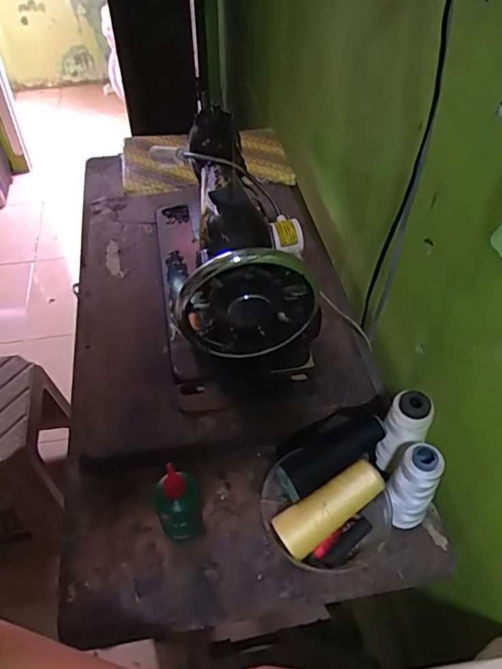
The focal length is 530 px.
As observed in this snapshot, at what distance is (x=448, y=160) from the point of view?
20.61 inches

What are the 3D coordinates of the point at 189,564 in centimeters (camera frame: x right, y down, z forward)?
(-6.1, 22.6, 51.7)

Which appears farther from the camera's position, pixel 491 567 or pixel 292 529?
pixel 491 567

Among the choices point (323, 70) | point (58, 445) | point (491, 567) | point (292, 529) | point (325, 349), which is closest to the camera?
point (292, 529)

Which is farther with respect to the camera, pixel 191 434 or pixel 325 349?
pixel 325 349

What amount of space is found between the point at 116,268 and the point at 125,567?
0.436 meters

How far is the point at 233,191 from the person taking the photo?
0.564m

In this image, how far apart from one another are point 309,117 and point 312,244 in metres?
0.316

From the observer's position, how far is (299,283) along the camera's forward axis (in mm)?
500

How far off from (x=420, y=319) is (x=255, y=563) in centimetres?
33.9

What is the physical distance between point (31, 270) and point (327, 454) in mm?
1872

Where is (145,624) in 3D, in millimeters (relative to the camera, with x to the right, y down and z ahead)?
(-98, 269, 488)

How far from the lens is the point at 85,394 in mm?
648

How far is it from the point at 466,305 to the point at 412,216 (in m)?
0.123

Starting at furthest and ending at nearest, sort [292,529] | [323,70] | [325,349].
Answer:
[323,70] > [325,349] > [292,529]

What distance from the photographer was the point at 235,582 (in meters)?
0.514

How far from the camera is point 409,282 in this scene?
0.645 metres

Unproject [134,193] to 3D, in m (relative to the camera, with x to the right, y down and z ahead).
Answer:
(-0.205, -0.246, 0.921)

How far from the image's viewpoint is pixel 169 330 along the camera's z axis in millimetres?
700

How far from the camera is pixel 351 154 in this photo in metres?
0.818

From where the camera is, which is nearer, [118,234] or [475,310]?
[475,310]

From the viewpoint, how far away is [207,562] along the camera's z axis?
0.520 meters

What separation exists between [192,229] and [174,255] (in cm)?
5.5
